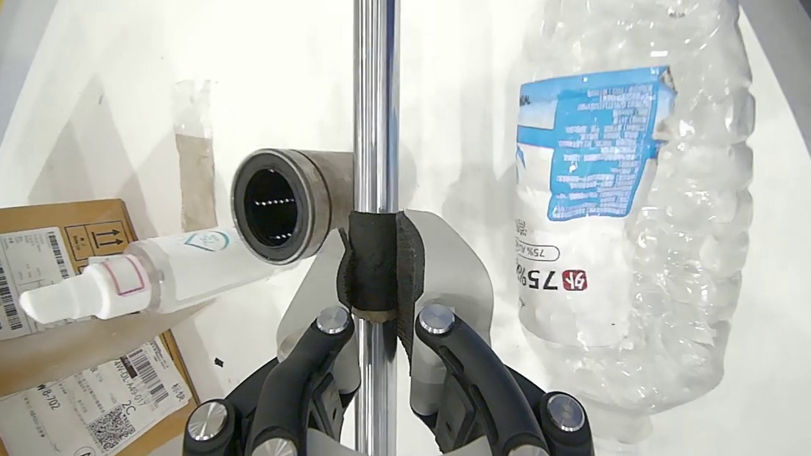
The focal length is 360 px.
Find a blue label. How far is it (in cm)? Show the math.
Location: (597, 121)
Edge pixels: (592, 74), (603, 215)
Size in the image = √((603 - 592)² + (215 - 74)²) = 141 px
Physical size ≈ 4.2 cm
Distance from the camera = focal length · physical size / size in the image = 360 · 4.2 / 141 = 10.7 cm
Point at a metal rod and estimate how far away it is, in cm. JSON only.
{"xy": [377, 78], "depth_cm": 10.9}
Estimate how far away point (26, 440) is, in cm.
24.1
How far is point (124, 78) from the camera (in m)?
0.325
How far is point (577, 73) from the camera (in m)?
0.102
